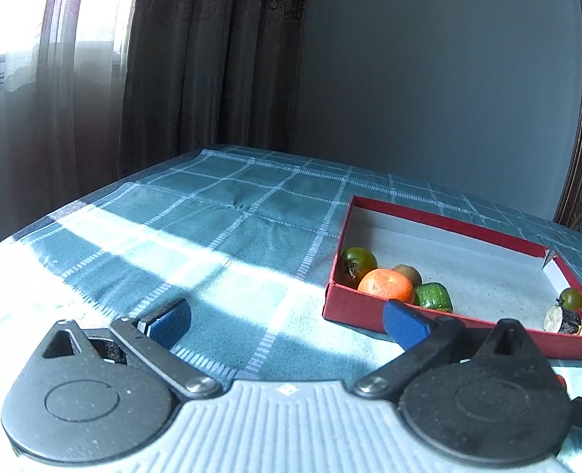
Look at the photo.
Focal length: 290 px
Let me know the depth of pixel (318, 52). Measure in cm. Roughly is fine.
113 cm.
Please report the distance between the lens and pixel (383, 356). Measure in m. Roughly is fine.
0.18 m.
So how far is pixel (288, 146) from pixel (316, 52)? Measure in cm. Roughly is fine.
48 cm.
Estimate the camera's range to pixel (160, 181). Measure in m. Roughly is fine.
0.42 m.
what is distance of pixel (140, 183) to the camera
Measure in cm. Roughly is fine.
40 cm.
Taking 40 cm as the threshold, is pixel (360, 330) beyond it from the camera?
No.
